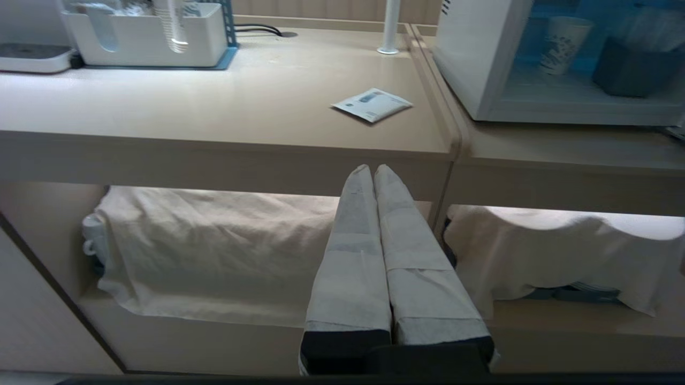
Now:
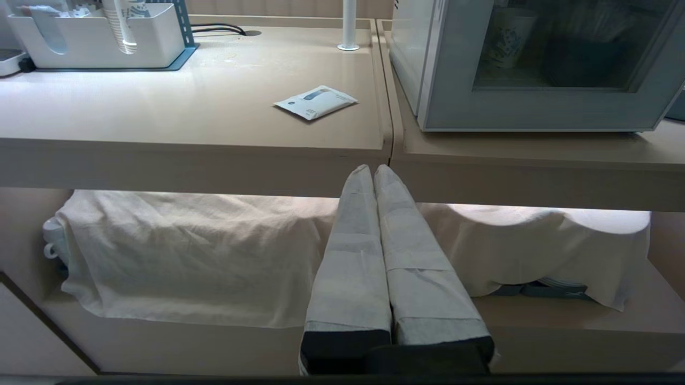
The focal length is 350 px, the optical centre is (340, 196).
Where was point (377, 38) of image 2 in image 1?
[417, 43]
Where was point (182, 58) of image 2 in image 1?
[227, 57]
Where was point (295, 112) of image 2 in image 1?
[356, 114]
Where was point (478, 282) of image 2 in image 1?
[513, 285]
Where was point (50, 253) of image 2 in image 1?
[89, 250]
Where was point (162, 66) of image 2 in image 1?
[210, 65]
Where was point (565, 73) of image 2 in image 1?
[622, 82]
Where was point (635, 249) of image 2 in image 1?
[671, 255]
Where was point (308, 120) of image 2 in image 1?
[371, 122]
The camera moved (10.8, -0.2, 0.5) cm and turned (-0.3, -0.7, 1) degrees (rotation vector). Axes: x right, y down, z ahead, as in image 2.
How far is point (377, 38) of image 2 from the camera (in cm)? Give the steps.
In image 1: (417, 43)
Lens distortion: small
Without the rotation = (417, 43) rotated by (0.3, 0.7, -1) degrees = (419, 39)
Disparity in x = 419 - 377 = 42 px
Pixels from centre = 419 - 340 = 79 px
Depth = (focal length * move right - pixels from centre * move ahead) / disparity = (350 * 10.8 - 79 * 0.5) / 42 = (3780 - 39.5) / 42 = 3740.5 / 42 = 89.1 cm
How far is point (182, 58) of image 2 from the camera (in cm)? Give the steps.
In image 1: (227, 57)
Lens distortion: small
Without the rotation = (227, 57) rotated by (0.3, 0.7, -1) degrees = (229, 57)
Disparity in x = 229 - 182 = 47 px
Pixels from centre = 229 - 340 = -111 px
Depth = (focal length * move right - pixels from centre * move ahead) / disparity = (350 * 10.8 - (-111) * 0.5) / 47 = (3780 - (-55.5)) / 47 = 3835.5 / 47 = 81.6 cm
